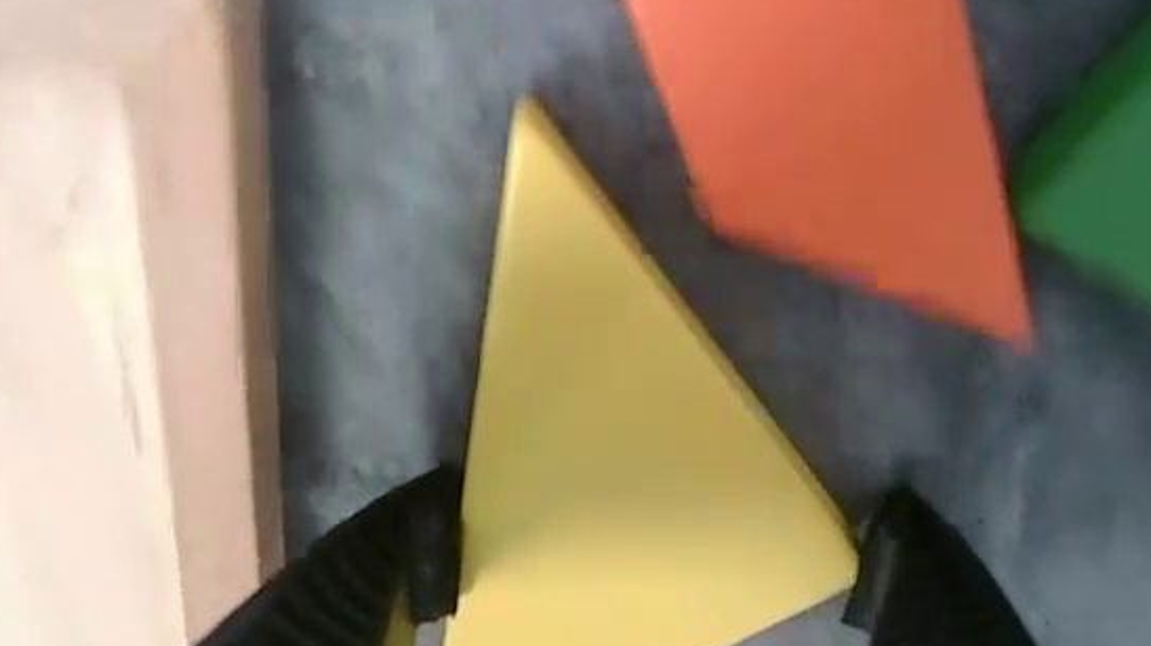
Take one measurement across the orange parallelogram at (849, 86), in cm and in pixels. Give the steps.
True span ≈ 2.5 cm
Edges: (675, 123), (975, 60)
Span in pixels = sqrt((975 - 675)^2 + (123 - 60)^2) = 307 px
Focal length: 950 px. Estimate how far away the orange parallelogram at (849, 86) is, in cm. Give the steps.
Distance = focal length * true span / span in pixels = 950 * 2.5 / 307 = 7.7 cm
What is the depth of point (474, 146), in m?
0.094
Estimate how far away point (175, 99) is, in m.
0.086
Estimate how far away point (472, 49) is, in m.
0.089
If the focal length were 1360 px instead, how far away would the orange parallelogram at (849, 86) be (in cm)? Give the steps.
Distance = focal length * true span / span in pixels = 1360 * 2.5 / 307 = 11.1 cm
